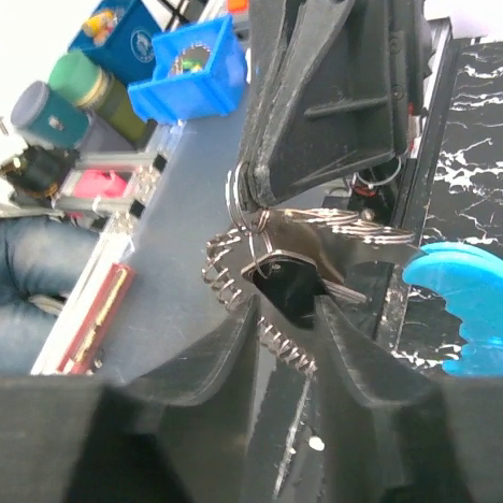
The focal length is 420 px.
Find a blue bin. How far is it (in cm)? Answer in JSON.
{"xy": [126, 52], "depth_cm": 212.2}
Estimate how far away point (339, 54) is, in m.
0.159
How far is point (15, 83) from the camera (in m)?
2.066
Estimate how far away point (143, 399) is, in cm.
4.1
